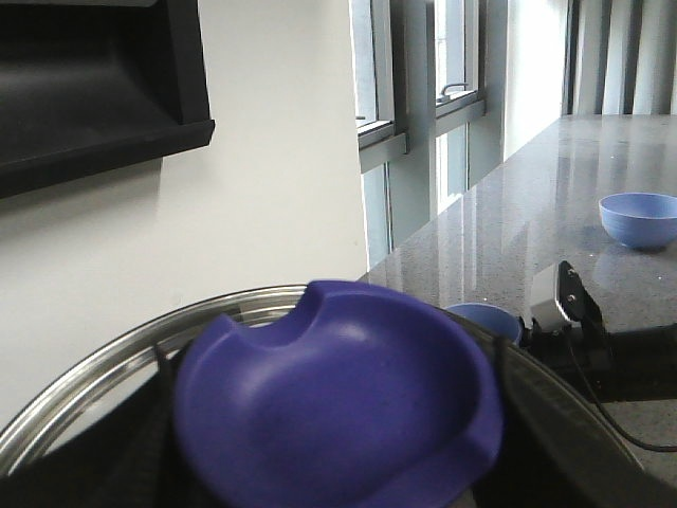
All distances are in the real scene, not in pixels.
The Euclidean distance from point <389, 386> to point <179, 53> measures 41.2 centimetres.
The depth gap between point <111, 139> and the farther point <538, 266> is 47.7 centimetres.
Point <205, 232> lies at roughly 58.3 centimetres from the camera.
